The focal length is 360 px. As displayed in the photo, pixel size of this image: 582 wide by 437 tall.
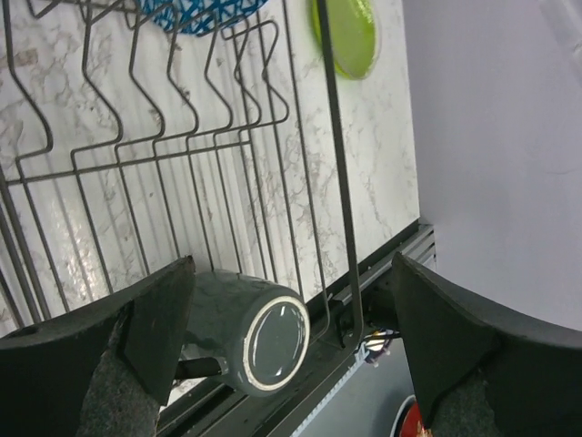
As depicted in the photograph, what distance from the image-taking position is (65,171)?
0.254 m

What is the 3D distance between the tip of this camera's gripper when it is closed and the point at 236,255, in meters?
0.239

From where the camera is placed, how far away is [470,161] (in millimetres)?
715

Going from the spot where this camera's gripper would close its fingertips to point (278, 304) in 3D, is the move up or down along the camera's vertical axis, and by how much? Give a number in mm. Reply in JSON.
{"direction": "down", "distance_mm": 45}

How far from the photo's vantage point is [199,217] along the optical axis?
34.2 cm

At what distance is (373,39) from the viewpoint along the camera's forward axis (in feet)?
1.770

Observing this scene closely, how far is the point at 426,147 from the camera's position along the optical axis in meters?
0.761

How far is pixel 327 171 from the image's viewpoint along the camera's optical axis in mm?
497

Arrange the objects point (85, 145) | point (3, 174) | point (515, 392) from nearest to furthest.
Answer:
point (515, 392) → point (3, 174) → point (85, 145)

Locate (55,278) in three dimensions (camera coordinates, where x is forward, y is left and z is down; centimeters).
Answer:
(25.3, 17.2, 4.2)

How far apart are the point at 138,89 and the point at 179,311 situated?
0.232 meters

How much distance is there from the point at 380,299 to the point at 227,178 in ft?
1.087

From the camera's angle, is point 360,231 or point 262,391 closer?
point 262,391

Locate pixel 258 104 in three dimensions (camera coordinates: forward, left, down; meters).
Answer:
(0.388, 0.041, -0.126)

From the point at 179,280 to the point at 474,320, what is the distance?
0.096 meters

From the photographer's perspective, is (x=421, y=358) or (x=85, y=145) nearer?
(x=421, y=358)

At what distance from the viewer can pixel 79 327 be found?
3.06 inches

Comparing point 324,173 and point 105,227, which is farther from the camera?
point 324,173

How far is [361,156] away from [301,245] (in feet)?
0.640

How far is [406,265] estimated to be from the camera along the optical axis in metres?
0.130

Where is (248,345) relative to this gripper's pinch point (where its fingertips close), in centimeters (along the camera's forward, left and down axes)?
(9.9, 3.1, 6.9)

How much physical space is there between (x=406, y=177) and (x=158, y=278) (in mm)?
640

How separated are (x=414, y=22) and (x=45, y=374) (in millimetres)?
817

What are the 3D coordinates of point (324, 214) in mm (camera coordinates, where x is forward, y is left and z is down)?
(496, -39, -7)

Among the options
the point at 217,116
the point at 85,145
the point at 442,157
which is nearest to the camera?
the point at 85,145

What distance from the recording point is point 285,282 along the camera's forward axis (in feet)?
1.448

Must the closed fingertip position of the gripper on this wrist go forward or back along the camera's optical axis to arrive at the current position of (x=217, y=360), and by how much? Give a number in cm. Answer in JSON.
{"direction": "forward", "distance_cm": 9.5}
